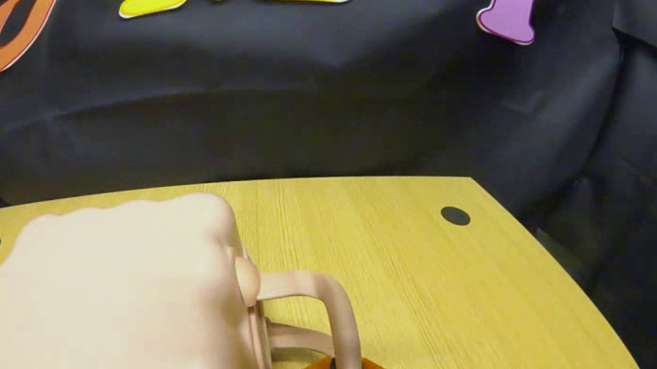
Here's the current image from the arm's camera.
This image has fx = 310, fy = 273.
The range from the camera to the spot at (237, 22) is 345 millimetres.
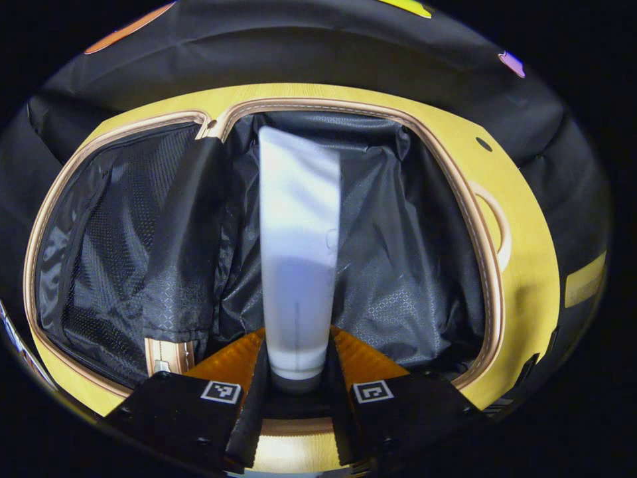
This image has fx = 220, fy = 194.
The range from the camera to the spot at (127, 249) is 113 millimetres.
